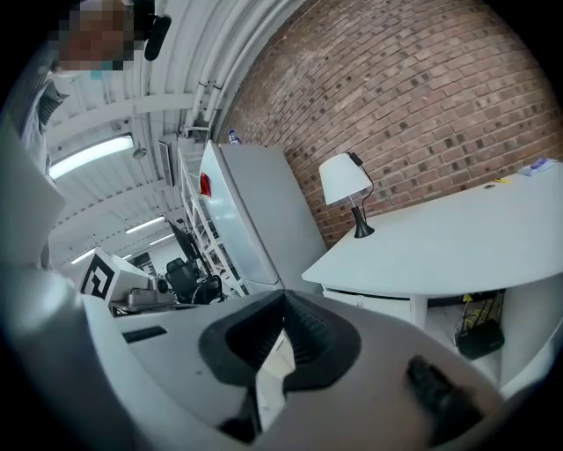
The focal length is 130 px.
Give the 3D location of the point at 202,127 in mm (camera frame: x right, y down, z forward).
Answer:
(-1166, -1396, 1485)

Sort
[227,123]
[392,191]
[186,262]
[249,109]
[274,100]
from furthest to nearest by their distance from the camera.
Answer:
[186,262]
[227,123]
[249,109]
[274,100]
[392,191]

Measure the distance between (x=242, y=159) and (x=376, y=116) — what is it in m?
0.825

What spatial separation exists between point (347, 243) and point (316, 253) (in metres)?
0.389

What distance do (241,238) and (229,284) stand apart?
0.900 meters

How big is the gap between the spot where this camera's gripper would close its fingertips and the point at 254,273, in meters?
0.739

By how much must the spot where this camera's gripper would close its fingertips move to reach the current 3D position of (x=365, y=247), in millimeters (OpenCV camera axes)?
(315, 36, 347)

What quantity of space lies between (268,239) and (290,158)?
2.410 ft

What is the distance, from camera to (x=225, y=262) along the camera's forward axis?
106.7 centimetres

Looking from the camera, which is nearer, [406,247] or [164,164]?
[406,247]

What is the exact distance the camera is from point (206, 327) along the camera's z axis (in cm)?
4.4

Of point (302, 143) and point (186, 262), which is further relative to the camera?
point (186, 262)

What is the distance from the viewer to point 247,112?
117.7 cm

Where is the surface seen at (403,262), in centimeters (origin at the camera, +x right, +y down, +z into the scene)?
(31.0, 10.0, 27.0)

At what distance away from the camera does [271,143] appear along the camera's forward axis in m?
1.127

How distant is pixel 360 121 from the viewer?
603mm

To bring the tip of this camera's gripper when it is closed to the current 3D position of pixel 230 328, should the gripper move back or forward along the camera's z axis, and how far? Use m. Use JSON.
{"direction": "back", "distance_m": 0.058}

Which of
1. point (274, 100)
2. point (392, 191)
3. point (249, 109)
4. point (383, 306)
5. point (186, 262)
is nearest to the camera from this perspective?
point (383, 306)

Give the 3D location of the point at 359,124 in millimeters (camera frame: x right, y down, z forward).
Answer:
(446, -591, 616)

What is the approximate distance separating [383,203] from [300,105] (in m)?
0.915

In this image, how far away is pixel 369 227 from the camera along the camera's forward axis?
0.548 m

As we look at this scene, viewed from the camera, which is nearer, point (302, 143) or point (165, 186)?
point (302, 143)

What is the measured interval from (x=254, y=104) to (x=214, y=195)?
1.088 meters

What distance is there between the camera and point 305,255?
2.840 feet

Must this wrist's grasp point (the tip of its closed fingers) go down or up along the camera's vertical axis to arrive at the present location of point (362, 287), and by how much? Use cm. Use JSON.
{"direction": "down", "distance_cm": 10.2}

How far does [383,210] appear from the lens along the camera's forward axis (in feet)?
2.326

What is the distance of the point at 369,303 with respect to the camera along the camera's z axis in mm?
329
